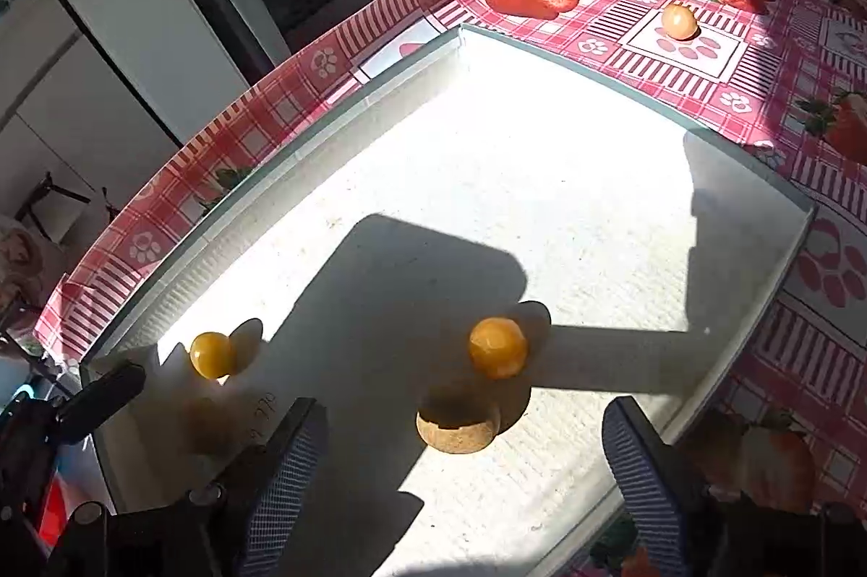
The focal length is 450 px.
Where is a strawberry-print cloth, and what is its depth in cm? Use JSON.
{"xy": [842, 351], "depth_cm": 13.4}
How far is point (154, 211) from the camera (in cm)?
19.8
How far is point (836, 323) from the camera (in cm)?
13.9
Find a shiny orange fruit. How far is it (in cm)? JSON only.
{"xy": [496, 344], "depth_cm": 14.8}
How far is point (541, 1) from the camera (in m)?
0.280
